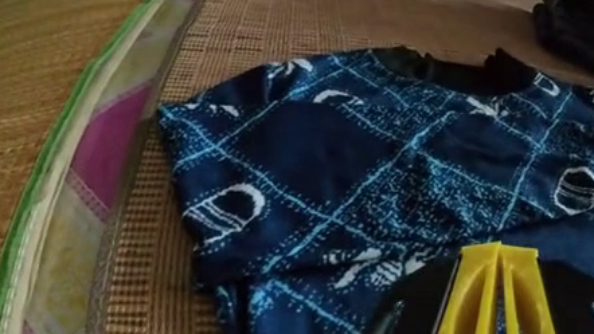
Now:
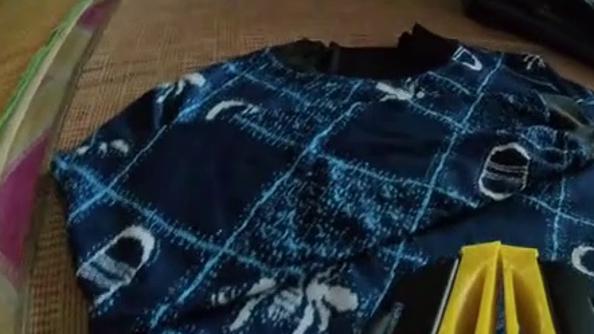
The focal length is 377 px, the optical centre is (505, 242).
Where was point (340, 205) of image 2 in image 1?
[439, 197]
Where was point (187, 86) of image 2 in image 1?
[296, 69]
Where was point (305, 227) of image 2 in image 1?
[407, 211]
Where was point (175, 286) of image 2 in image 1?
[285, 242]
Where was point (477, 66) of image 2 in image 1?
[555, 92]
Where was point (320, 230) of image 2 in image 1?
[421, 215]
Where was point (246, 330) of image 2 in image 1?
[350, 290]
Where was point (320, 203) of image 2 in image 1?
[421, 192]
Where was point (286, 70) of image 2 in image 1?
[387, 72]
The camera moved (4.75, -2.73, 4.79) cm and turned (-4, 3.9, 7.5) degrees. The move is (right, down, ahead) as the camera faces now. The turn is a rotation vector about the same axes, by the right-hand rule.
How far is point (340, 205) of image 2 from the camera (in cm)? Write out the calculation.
In image 1: (439, 197)
Lens distortion: too large to triangulate
Depth ≈ 31.4 cm
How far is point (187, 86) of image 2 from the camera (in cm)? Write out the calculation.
In image 1: (296, 69)
Lens distortion: too large to triangulate
Depth ≈ 30.9 cm
